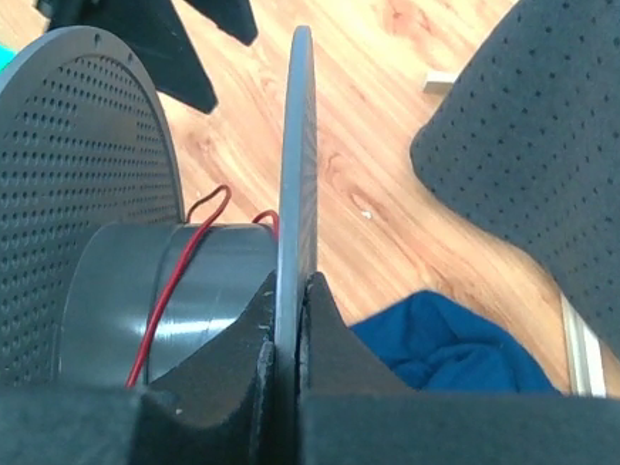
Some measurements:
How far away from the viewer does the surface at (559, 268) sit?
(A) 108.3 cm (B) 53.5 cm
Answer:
(B) 53.5 cm
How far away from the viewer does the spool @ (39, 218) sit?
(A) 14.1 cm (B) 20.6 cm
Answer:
(A) 14.1 cm
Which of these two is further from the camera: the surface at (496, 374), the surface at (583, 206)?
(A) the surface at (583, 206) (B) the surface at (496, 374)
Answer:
(B) the surface at (496, 374)
